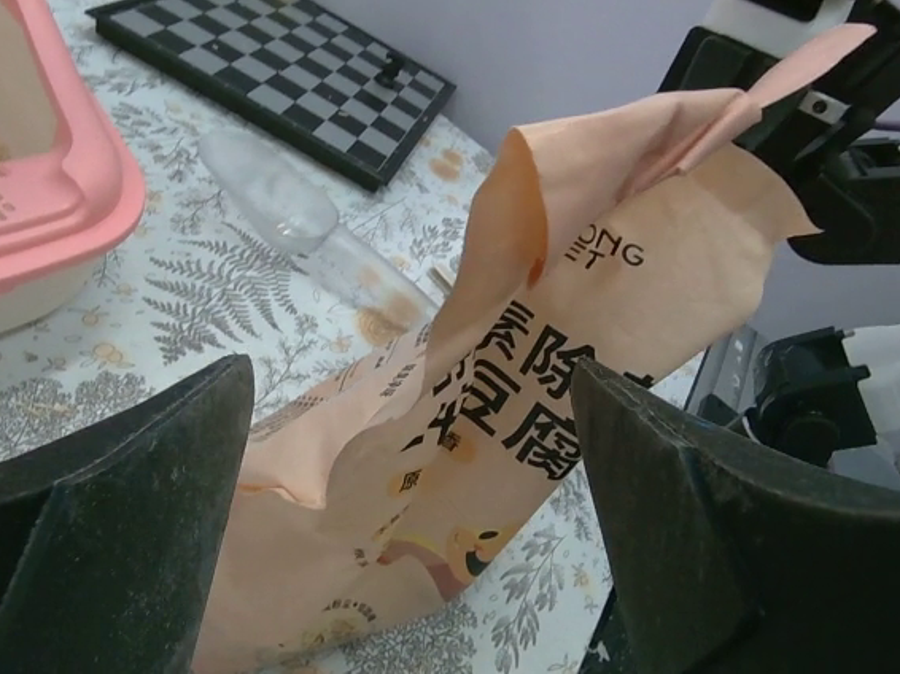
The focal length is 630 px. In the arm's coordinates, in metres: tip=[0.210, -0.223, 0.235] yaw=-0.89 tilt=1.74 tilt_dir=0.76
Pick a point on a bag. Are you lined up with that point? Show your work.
Bag: pixel (401, 474)
Where the gripper would land if lowered straight down: (271, 578)
Error right in the picture ≈ 0.023 m
Error up in the picture ≈ 0.015 m
Picture right, in the arm's axes = (cos(yaw), sin(yaw)) = (cos(-0.89), sin(-0.89)) = (0.629, -0.777)
Picture up, in the arm's axes = (-sin(yaw), cos(yaw)) = (0.777, 0.629)
Move = error right × picture right + error up × picture up = 0.023 × (0.629, -0.777) + 0.015 × (0.777, 0.629) = (0.026, -0.008) m
New position = tip + move = (0.210, -0.223) + (0.026, -0.008) = (0.236, -0.231) m
Distance to move = √(0.026² + (-0.008)²) = 0.027 m
Lined up (within 0.02 m)? 0.027 ≥ 0.02, so no
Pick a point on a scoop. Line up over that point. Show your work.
Scoop: pixel (291, 213)
Where the gripper would land if lowered straight down: (271, 578)
Error right in the picture ≈ -0.024 m, after correcting for the viewing angle (in raw pixels, the point is right of the landing spot)
Error up in the picture ≈ 0.317 m
Picture right, in the arm's axes = (cos(yaw), sin(yaw)) = (cos(-0.89), sin(-0.89)) = (0.629, -0.777)
Picture up, in the arm's axes = (-sin(yaw), cos(yaw)) = (0.777, 0.629)
Move = error right × picture right + error up × picture up = -0.024 × (0.629, -0.777) + 0.317 × (0.777, 0.629) = (0.231, 0.218) m
New position = tip + move = (0.210, -0.223) + (0.231, 0.218) = (0.441, -0.005) m
Distance to move = √(0.231² + 0.218²) = 0.318 m
Lined up to begin with (within 0.02 m)? 0.318 ≥ 0.02, so no
